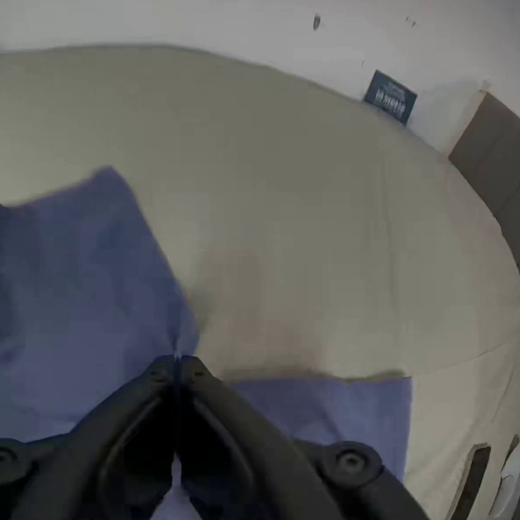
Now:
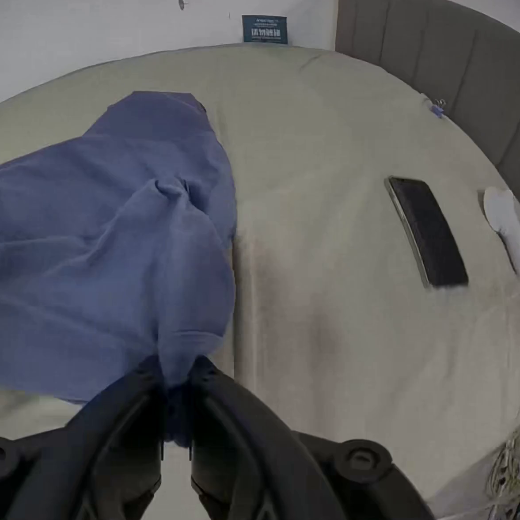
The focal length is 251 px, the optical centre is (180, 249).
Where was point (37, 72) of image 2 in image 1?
[109, 29]
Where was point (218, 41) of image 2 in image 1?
[338, 87]
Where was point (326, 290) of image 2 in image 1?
out of view
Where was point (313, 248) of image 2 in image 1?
out of view
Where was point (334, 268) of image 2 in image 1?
out of view
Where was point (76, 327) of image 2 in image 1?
out of view
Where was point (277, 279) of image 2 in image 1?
out of view
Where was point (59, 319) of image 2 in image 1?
out of view
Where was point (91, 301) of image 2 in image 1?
out of view
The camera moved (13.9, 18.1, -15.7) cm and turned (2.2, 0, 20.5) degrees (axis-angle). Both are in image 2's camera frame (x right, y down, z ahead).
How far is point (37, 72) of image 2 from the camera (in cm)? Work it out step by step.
In image 1: (109, 29)
Lens distortion: too large to triangulate
Depth by eye ≈ 79.3 cm
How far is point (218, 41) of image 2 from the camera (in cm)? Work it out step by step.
In image 1: (338, 87)
Lens distortion: too large to triangulate
Depth by eye ≈ 73.9 cm
